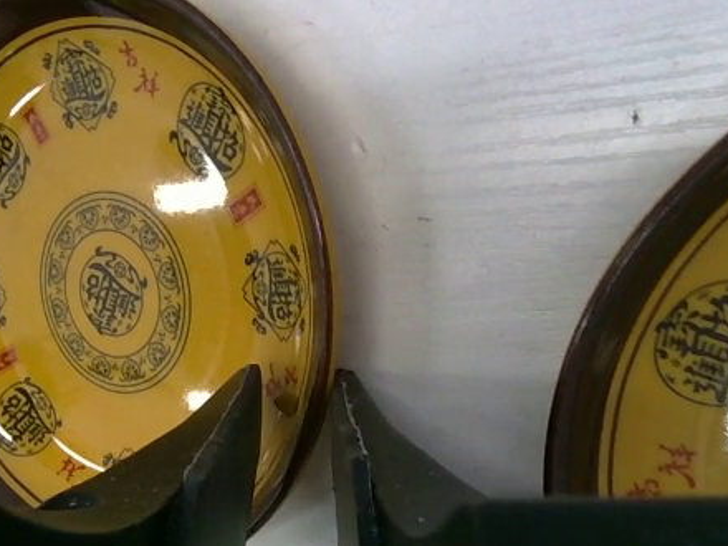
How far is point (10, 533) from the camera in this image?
0.039 metres

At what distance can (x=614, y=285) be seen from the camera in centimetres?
10.6

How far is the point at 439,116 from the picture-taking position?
0.132 metres

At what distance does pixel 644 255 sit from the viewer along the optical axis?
105 millimetres

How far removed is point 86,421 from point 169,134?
0.083m

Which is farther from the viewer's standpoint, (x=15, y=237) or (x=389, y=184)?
(x=15, y=237)

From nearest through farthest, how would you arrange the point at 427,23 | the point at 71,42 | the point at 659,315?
the point at 659,315 → the point at 427,23 → the point at 71,42

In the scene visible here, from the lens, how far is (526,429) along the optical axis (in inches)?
5.10

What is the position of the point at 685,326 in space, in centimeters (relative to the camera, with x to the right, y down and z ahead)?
(5.4, 0.9, 11.1)

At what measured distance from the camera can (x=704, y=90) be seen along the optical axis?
113 millimetres

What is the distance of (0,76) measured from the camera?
0.166 metres

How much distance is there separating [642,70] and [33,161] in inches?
5.80

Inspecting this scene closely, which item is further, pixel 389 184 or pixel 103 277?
pixel 103 277

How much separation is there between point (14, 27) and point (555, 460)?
0.526ft

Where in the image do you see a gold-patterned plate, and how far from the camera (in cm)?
(108, 237), 16.5 cm

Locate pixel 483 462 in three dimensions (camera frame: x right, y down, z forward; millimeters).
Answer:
(25, 39, 134)

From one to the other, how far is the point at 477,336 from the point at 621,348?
0.029 m

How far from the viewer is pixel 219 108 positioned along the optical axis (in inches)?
5.73
